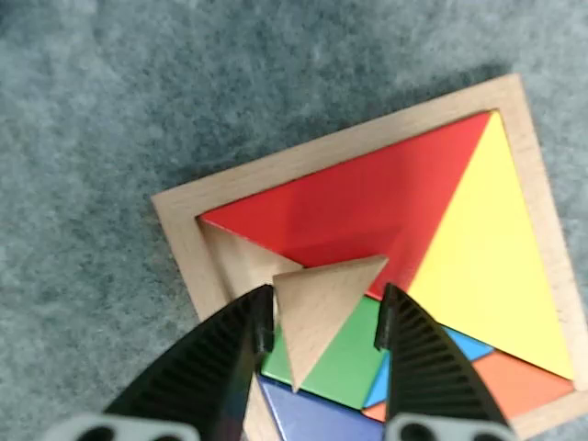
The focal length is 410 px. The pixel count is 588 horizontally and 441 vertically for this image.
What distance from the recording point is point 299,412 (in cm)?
13.3

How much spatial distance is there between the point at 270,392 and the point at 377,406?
35 mm

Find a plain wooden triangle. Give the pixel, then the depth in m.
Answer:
(318, 309), 0.118 m

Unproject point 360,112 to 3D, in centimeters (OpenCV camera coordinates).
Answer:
(1.8, -3.6, 13.7)

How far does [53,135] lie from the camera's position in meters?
0.126

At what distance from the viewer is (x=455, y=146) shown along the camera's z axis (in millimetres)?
131

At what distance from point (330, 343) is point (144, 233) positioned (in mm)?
69

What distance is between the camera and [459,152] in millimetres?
131

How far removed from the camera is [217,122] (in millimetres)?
132

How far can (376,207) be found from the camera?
0.425 feet

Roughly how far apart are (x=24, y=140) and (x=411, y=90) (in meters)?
0.122

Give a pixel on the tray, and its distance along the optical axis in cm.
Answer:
[179,248], 12.6 cm

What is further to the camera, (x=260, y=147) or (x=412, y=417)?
(x=260, y=147)

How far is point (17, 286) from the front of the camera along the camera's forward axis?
0.129 meters

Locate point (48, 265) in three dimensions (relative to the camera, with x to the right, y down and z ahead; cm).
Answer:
(-8.0, 1.4, 12.9)

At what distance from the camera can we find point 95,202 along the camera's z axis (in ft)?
0.425

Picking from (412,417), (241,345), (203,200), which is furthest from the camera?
(203,200)

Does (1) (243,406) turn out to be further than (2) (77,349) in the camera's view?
No

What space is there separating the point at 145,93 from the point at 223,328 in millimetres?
77
